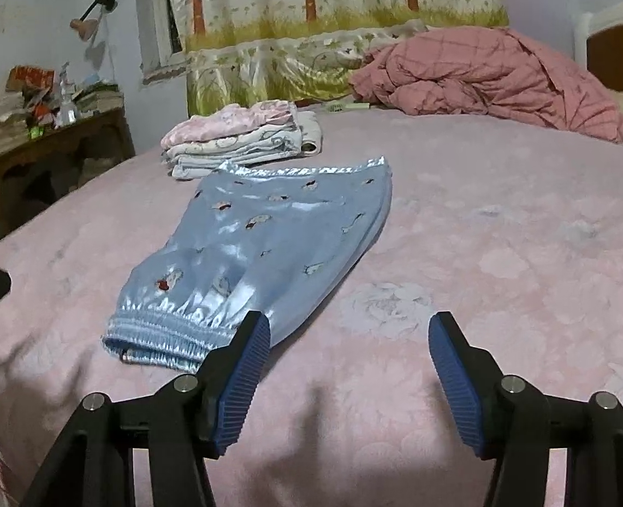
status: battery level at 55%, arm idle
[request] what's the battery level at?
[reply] 55%
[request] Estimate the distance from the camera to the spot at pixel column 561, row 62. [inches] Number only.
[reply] 27.3
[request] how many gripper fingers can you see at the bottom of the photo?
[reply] there are two gripper fingers.
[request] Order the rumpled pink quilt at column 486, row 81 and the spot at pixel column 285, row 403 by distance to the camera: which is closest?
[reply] spot at pixel column 285, row 403
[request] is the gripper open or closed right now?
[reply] it's open
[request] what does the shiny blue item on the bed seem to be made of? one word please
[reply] satin
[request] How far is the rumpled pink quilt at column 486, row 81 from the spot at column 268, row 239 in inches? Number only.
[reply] 36.6
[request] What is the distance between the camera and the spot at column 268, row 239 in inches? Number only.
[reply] 14.0
